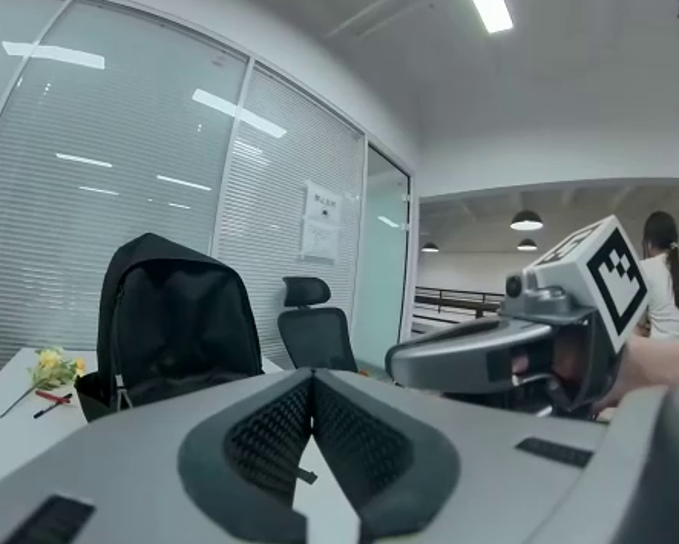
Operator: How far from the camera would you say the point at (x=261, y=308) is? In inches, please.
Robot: approx. 46.4 in
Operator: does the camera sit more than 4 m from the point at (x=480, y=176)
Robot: no
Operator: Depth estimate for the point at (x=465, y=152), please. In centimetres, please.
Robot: approx. 218.1 cm
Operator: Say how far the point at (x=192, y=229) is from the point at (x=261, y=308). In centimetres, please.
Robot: approx. 54.1 cm
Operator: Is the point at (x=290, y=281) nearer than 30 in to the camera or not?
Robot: no
